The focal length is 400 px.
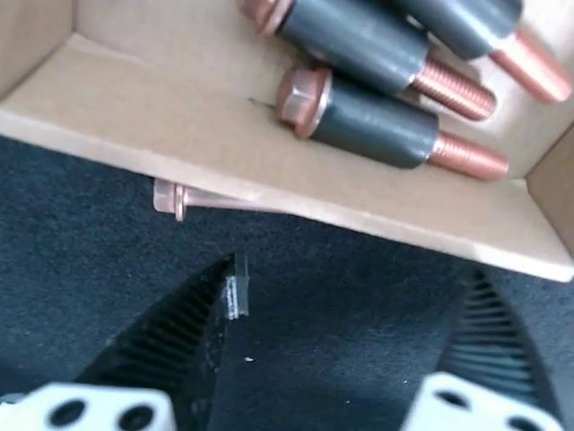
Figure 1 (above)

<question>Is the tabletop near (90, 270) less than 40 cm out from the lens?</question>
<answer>yes</answer>
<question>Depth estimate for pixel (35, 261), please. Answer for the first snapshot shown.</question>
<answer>Roughly 17.2 cm.</answer>
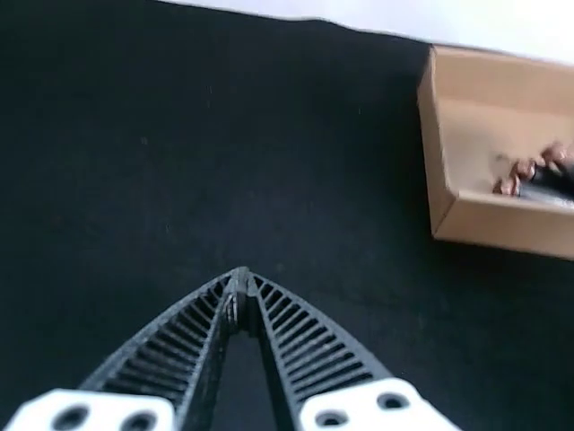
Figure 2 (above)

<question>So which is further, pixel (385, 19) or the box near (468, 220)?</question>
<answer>Pixel (385, 19), it's more distant.</answer>
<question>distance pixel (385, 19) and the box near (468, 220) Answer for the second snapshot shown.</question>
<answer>Around 26.6 cm, point to point.</answer>
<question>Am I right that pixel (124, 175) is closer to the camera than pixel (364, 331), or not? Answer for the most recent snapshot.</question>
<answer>no</answer>
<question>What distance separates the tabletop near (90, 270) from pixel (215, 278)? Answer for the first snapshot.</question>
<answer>It comes to 8.3 cm.</answer>
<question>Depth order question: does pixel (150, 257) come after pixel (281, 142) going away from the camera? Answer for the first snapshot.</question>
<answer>yes</answer>
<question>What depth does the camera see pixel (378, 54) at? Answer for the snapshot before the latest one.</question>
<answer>9.8 cm, roughly.</answer>
